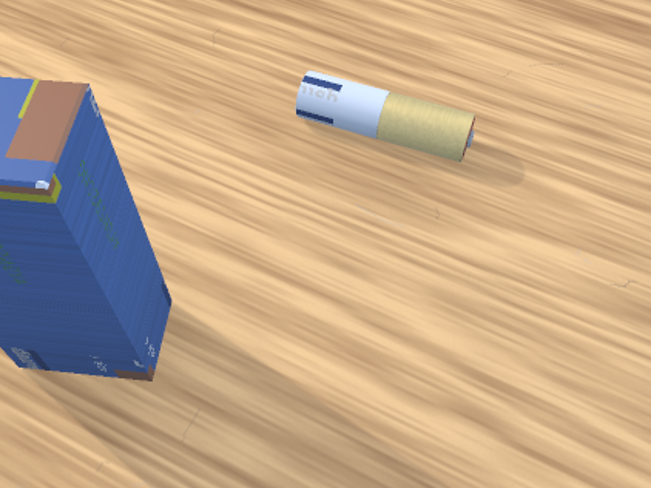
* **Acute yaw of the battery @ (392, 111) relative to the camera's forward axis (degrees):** 70
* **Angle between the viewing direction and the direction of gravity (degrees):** 31
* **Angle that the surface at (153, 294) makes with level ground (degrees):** 90
